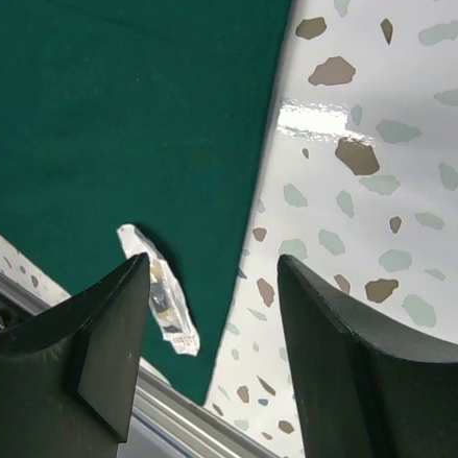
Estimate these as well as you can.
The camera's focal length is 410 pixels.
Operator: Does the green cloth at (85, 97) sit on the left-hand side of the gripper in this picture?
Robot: yes
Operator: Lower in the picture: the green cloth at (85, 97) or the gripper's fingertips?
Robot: the gripper's fingertips
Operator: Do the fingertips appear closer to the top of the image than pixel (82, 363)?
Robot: yes
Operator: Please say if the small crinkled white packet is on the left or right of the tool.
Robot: left
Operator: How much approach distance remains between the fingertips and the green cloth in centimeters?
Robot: approx. 16.0 centimeters
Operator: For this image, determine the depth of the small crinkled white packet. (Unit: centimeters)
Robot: approx. 32.1 centimeters
